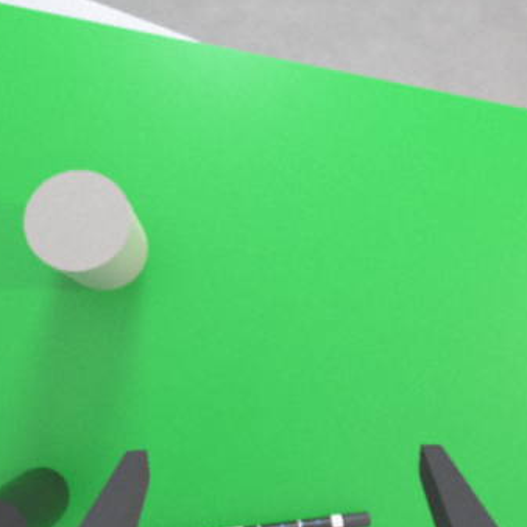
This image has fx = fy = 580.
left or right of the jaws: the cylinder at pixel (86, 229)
left

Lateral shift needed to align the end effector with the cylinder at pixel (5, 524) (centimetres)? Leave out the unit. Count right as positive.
-10.1

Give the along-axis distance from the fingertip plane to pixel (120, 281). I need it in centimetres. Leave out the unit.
13.9

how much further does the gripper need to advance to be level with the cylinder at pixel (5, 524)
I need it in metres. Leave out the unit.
0.042

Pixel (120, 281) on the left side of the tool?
Yes.

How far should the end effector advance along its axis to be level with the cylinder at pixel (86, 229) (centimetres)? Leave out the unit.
10.3

